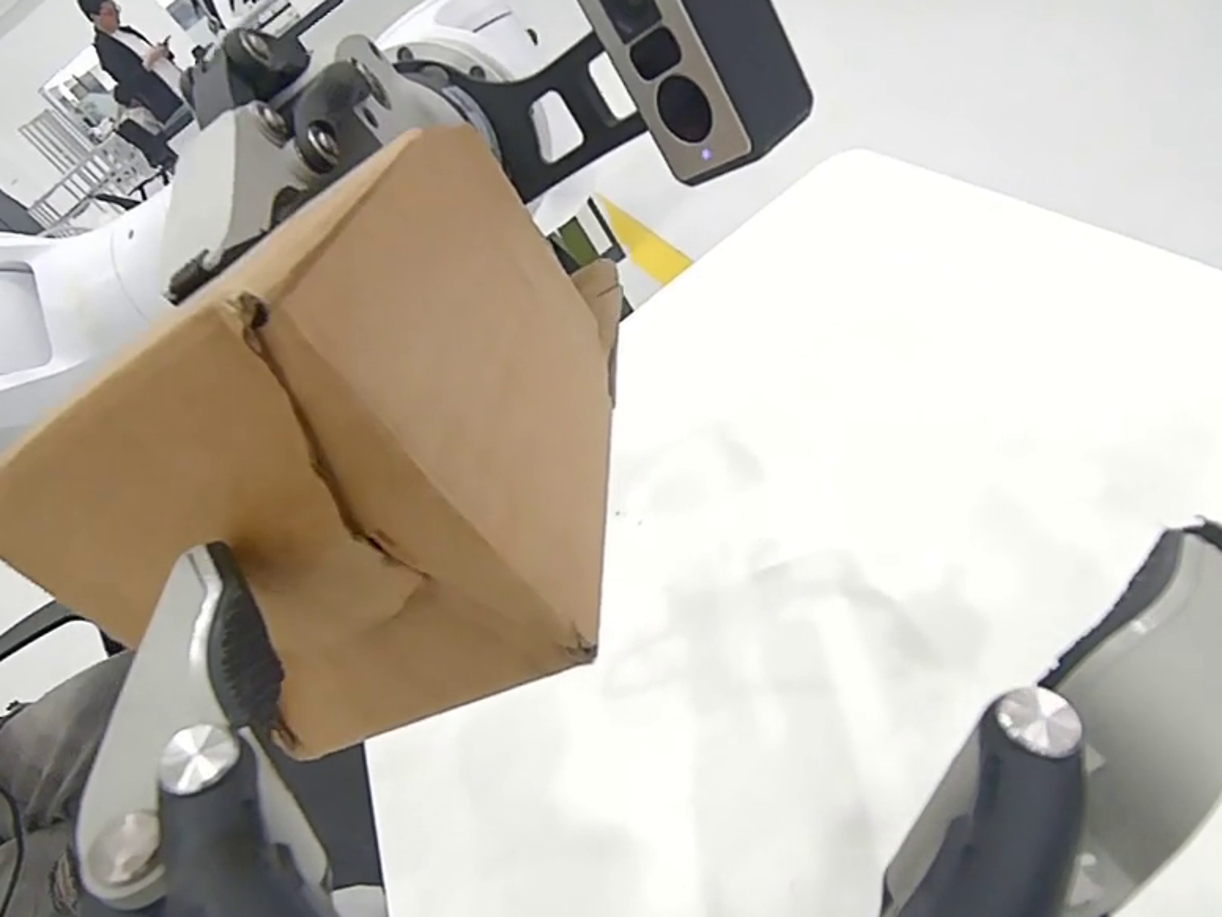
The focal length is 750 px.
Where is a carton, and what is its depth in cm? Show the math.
Location: (408, 437)
Edge pixels: (193, 298), (519, 684)
Apparent size = √((519 − 193)² + (684 − 298)²) = 505 px
True size ≈ 8.5 cm
Distance = focal length × true size ÷ apparent size = 750 × 8.5 ÷ 505 = 12.6 cm
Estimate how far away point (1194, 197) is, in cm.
121.5
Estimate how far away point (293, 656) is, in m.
0.140
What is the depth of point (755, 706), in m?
0.393
